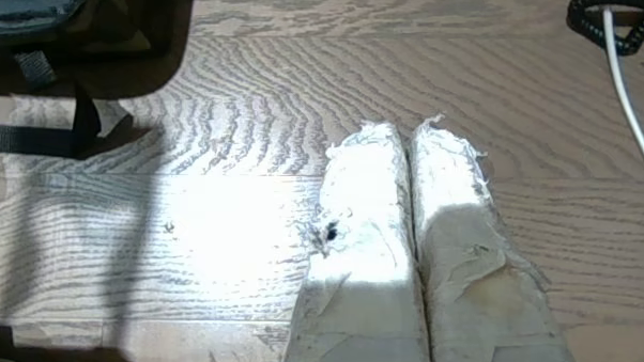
The distance from the camera to pixel column 96, row 339 comes out to 63.1 centimetres.
The distance from the camera to pixel column 239, row 262 comes out to 63.7 centimetres.
The distance from the camera to pixel column 142, row 16 comes out to 59.5 centimetres.
The distance from the camera to pixel column 193, row 81 comes out to 66.3 centimetres.
The distance from the camera to pixel column 162, row 16 comes out to 63.7 centimetres.
The distance from the camera to pixel column 589, row 91 comes out to 64.6 centimetres.
The distance from the camera to pixel column 189, row 16 is 67.2 centimetres.
